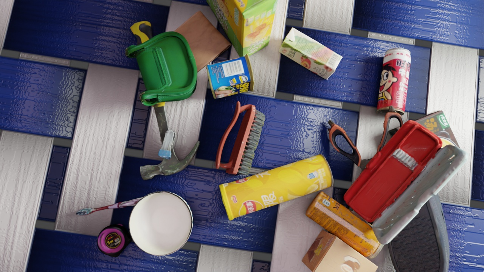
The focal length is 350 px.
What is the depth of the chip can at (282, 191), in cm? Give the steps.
Opposite edges: (223, 203), (330, 167)
True size across the view ≈ 22.1 cm
Apparent size = √((330 - 223)² + (203 - 167)²) = 113 px
Depth = focal length · true size / apparent size = 350 · 22.1 / 113 = 68.5 cm
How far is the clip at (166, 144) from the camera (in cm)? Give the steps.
Opposite edges: (171, 130), (163, 158)
True size across the view ≈ 5.7 cm
Apparent size = √((171 - 163)² + (158 - 130)²) = 29 px
Depth = focal length · true size / apparent size = 350 · 5.7 / 29 = 68.8 cm
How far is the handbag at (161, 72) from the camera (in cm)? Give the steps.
Opposite edges: (158, 34), (180, 100)
True size across the view ≈ 13.4 cm
Apparent size = √((180 - 158)² + (100 - 34)²) = 70 px
Depth = focal length · true size / apparent size = 350 · 13.4 / 70 = 67.0 cm
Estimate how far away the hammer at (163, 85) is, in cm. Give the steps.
Opposite edges: (150, 22), (168, 175)
True size across the view ≈ 31.6 cm
Apparent size = √((168 - 150)² + (175 - 22)²) = 154 px
Depth = focal length · true size / apparent size = 350 · 31.6 / 154 = 71.8 cm
